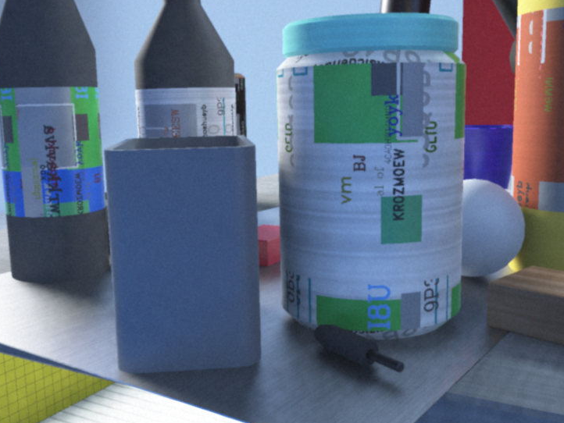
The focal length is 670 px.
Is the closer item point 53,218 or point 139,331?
point 139,331

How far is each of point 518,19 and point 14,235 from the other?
32.4 centimetres

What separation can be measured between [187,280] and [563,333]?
158 millimetres

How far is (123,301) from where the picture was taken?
0.257 meters

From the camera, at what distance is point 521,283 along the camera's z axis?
0.299 meters

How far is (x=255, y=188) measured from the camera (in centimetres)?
26.0

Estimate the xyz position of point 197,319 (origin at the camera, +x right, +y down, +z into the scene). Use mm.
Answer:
(-33, 42, 260)

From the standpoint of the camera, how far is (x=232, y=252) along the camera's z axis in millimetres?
257

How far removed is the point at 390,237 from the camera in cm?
27.9

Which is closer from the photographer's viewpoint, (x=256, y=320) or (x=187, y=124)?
(x=256, y=320)

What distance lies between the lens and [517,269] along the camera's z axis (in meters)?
0.399

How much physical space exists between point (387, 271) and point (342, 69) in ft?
0.281

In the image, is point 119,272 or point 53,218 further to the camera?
point 53,218

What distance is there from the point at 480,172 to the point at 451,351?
1.165 ft

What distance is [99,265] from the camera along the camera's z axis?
0.415 meters

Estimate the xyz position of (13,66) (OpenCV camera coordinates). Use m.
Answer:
(-0.153, -0.082, 0.378)

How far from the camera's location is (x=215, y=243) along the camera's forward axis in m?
0.256
